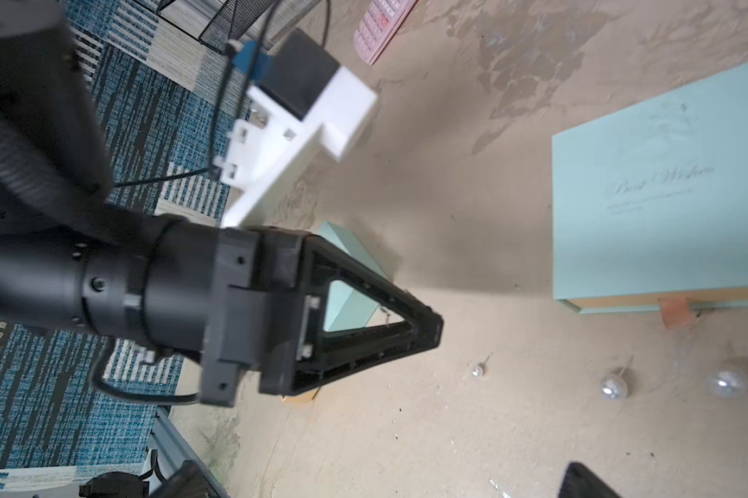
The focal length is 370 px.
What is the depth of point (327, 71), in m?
0.16
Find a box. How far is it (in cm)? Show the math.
Position in the image: (684, 209)
Edge pixels: (655, 98), (695, 307)
Span in the image = √((695 − 655)² + (307 − 98)²) = 213 px
Real span ≈ 9.7 cm
Distance from the camera = focal length × real span ÷ span in the image = 370 × 9.7 ÷ 213 = 16.8 cm
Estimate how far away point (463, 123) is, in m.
0.32
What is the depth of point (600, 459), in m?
0.19
